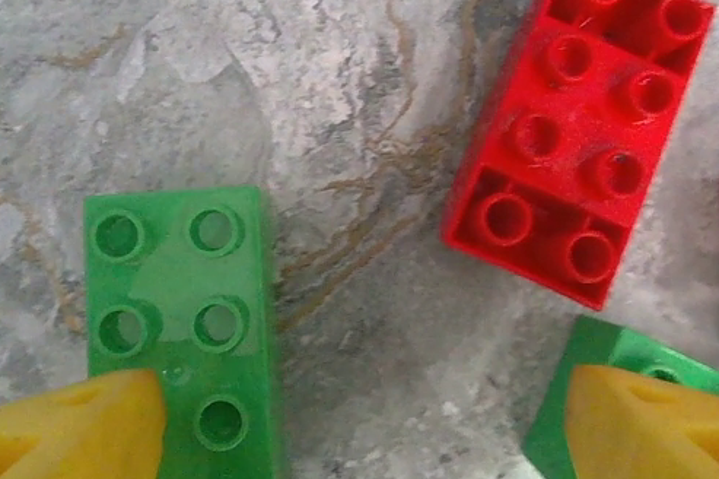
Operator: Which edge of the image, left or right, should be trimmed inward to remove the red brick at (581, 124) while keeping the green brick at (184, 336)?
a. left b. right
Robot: b.
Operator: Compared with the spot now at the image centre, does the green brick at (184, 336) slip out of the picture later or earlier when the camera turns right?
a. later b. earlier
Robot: b.
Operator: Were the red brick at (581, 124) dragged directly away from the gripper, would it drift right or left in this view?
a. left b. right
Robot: b.
